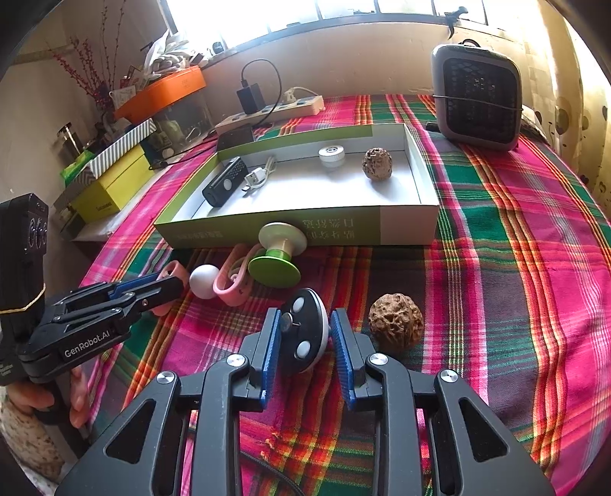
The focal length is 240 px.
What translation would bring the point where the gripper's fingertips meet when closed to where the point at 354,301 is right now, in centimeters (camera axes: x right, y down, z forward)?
(2.9, -0.9, 0.7)

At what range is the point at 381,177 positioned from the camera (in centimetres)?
19.5

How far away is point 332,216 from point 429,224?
2.47 inches

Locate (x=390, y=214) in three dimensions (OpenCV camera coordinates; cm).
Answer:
(5.2, -2.5, 13.3)

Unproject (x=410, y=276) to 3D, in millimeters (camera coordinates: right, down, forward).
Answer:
(66, 13, 136)

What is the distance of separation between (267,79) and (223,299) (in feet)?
2.004

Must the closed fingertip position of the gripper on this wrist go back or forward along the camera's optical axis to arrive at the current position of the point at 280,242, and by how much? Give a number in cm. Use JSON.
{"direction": "forward", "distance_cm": 2.2}

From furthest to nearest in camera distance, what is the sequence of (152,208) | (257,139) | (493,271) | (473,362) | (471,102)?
1. (257,139)
2. (152,208)
3. (471,102)
4. (493,271)
5. (473,362)

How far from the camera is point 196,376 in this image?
0.235 feet

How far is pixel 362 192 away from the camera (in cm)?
19.9

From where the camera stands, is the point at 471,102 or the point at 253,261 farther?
the point at 471,102

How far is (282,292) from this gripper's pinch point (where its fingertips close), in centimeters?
3.3

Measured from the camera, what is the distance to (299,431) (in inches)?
3.73

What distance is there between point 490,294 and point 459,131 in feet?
0.694

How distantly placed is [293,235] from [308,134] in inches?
6.19

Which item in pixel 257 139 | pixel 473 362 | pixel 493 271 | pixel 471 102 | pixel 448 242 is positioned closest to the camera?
pixel 473 362

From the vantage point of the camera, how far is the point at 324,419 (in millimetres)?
96

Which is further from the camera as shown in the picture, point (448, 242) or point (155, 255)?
point (155, 255)

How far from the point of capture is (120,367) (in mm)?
141

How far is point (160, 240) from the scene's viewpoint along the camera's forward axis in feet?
0.808

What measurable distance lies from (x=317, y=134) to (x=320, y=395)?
9.85 inches

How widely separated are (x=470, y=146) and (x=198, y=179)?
34.1cm

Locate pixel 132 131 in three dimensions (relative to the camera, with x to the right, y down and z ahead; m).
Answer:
(-0.378, -0.273, 0.359)

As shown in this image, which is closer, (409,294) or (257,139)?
(409,294)

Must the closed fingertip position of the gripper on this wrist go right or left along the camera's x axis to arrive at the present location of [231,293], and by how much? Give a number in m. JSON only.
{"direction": "left", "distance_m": 0.048}

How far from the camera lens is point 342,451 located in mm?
82

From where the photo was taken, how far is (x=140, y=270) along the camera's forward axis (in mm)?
220
